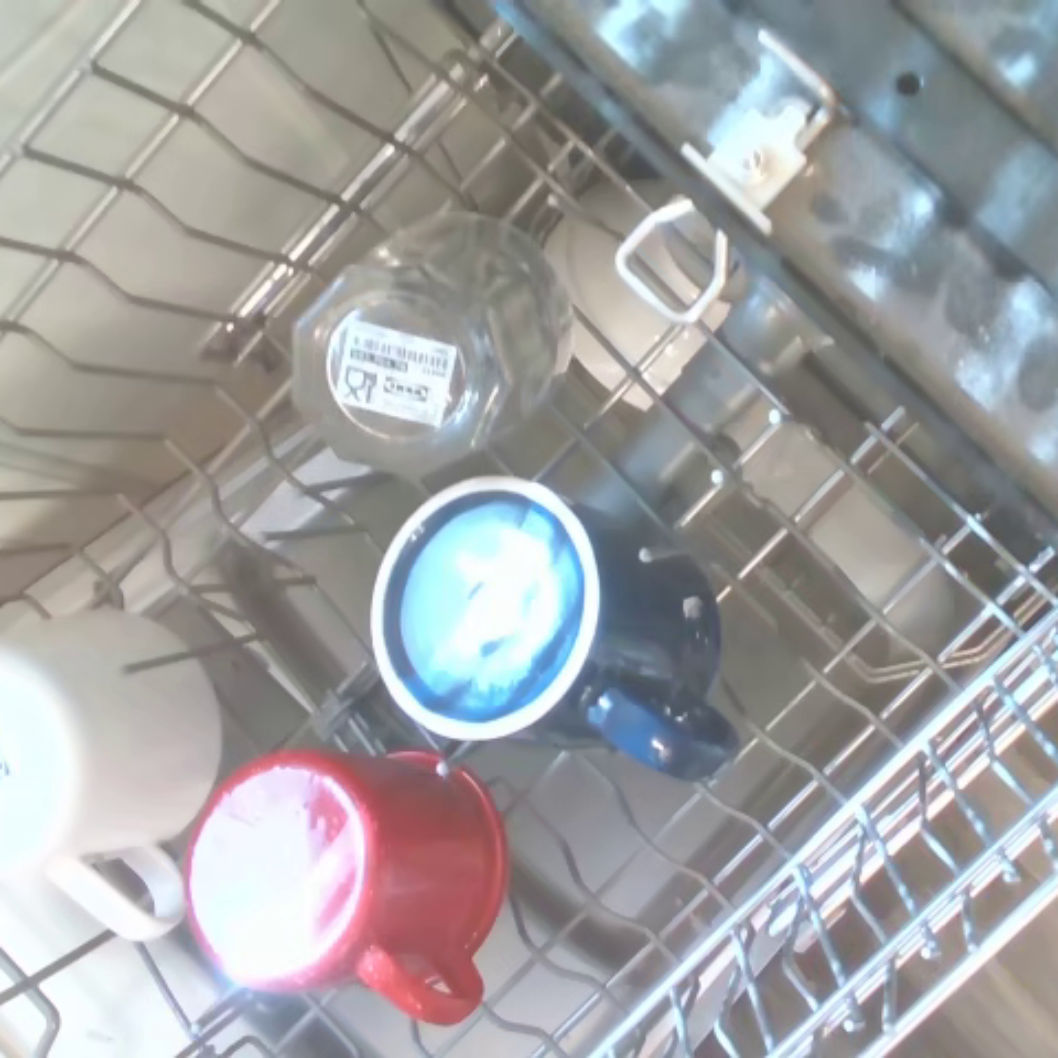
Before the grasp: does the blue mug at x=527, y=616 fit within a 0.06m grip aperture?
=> No.
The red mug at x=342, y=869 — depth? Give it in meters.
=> Roughly 0.439m from the viewpoint.
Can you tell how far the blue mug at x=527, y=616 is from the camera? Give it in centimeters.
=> 42.8cm or so.
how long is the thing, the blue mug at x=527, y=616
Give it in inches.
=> About 4.8in, I think.
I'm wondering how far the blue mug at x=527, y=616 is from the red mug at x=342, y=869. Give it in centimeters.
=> Somewhere around 10.5cm.
